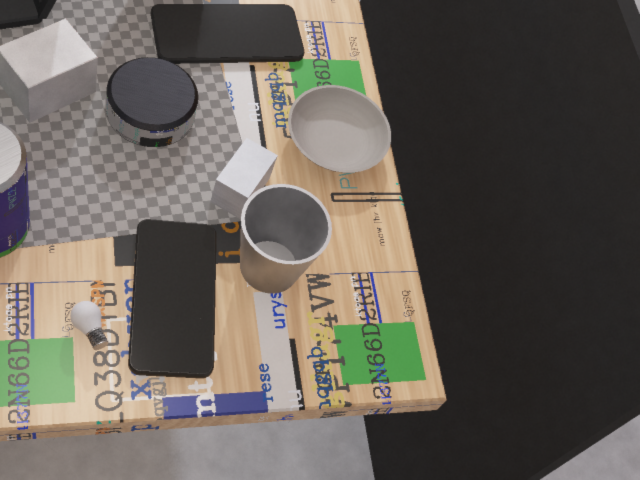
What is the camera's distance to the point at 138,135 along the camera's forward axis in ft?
2.939

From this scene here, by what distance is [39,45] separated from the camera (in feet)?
2.878

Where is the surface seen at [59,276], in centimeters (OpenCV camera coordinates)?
(-22.3, 3.1, 83.1)

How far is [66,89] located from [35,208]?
0.118m

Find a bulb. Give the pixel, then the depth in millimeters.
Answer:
[89, 323], 794 millimeters

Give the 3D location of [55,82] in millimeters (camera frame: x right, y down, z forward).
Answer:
(-238, -141, 873)

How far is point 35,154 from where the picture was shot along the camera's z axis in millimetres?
883

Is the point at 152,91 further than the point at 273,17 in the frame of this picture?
No

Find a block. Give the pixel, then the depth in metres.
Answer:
[243,177], 0.876 metres

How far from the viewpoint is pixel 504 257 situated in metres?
1.198

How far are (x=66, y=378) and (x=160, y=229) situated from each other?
0.516ft

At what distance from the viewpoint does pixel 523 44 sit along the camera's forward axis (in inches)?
44.87

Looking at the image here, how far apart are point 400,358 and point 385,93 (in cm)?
81.1

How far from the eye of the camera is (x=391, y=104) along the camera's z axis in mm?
1574

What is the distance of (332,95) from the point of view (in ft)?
3.208

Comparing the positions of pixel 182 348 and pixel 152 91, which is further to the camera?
pixel 152 91

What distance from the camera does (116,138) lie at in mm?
911

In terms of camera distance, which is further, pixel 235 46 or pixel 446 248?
pixel 446 248

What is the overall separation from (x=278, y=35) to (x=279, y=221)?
0.788ft
